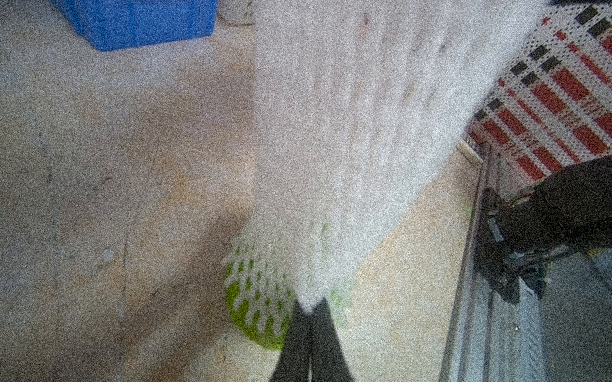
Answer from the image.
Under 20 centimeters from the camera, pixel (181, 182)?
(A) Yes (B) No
A
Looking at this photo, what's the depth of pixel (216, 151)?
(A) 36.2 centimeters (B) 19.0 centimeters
B
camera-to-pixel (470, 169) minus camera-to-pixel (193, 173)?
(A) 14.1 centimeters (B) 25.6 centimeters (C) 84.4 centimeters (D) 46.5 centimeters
B
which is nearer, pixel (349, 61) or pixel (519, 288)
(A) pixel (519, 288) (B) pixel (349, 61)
B
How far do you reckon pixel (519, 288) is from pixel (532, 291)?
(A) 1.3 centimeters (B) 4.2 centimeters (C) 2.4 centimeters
B
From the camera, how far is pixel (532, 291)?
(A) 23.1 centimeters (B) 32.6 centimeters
B
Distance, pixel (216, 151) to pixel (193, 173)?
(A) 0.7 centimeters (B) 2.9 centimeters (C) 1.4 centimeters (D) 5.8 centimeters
B
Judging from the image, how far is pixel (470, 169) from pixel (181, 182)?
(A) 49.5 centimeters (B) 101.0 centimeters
A
